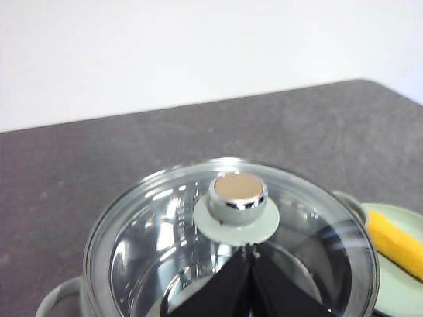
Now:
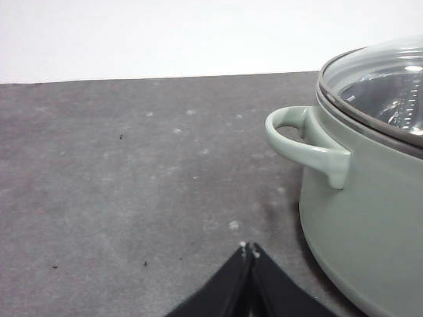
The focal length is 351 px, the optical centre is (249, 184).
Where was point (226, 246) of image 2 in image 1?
out of view
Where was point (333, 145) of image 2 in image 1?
out of view
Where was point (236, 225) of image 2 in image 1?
out of view
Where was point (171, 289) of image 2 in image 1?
out of view
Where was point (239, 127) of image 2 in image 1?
[44, 214]
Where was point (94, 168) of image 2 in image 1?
out of view
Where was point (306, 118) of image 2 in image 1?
[79, 288]
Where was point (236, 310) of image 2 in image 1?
on the gripper
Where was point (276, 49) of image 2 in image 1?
[81, 98]
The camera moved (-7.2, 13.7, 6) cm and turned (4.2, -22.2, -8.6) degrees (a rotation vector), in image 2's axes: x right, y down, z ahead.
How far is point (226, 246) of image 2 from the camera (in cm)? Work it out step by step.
In image 1: out of view, so can't triangulate
Estimated depth ~ 30.5 cm
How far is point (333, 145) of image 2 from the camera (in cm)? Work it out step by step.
In image 1: out of view, so can't triangulate
Estimated depth ~ 20.3 cm
